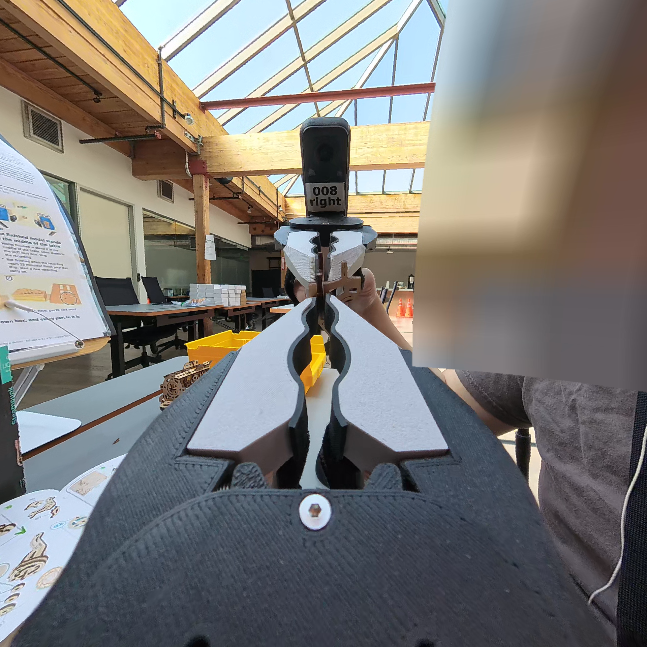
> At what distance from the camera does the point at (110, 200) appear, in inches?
About 176.6 inches.
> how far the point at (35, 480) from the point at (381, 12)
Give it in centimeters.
About 709.2 centimeters.
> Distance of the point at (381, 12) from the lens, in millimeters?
About 4623 millimeters.
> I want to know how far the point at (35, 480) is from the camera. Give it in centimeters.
About 32.1 centimeters.
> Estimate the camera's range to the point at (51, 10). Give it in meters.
About 2.397 meters.
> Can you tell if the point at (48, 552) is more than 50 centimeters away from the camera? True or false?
False.
